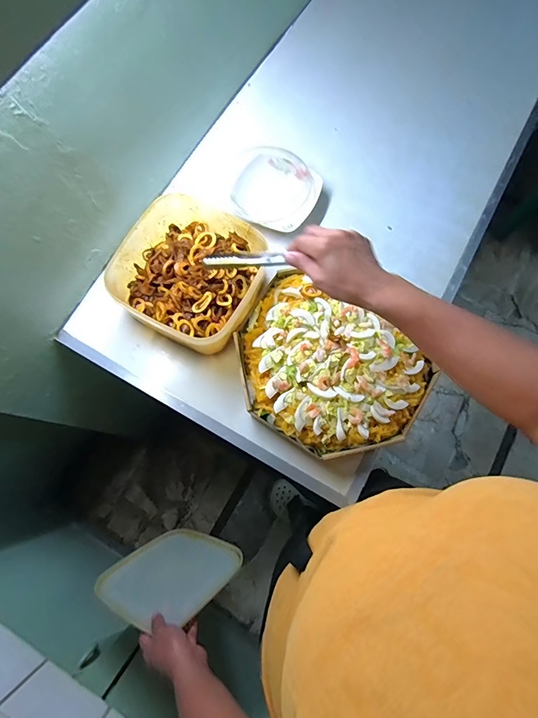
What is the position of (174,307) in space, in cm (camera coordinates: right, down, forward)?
(-15.4, -8.5, 60.6)

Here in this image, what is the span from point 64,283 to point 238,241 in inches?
11.22

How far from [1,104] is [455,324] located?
0.52m

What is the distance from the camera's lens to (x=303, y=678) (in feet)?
0.72

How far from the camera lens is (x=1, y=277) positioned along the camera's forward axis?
18.99 inches

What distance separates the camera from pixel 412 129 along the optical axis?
2.571 feet

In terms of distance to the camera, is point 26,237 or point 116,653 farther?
point 116,653

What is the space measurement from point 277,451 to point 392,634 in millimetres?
377

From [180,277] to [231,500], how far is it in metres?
0.89

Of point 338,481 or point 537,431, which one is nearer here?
point 537,431

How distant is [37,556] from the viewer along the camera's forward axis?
99.9 centimetres

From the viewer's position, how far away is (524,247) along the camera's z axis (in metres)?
1.48

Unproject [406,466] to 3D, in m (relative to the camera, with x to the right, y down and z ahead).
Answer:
(0.466, 0.367, 1.261)

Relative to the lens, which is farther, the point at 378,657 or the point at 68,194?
the point at 68,194

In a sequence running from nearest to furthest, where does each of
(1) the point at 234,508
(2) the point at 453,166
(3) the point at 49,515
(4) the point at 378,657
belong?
(4) the point at 378,657, (2) the point at 453,166, (3) the point at 49,515, (1) the point at 234,508

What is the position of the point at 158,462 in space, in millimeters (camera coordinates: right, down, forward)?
(-372, 350, 1247)

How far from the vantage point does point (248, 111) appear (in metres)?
0.78

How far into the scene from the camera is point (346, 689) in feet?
0.66

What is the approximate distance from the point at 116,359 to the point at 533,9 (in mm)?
1259

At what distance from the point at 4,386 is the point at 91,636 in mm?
744

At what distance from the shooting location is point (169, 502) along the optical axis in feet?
4.10

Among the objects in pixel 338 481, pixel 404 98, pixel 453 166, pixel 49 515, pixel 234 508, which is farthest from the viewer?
pixel 234 508

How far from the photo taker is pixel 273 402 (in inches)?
22.61
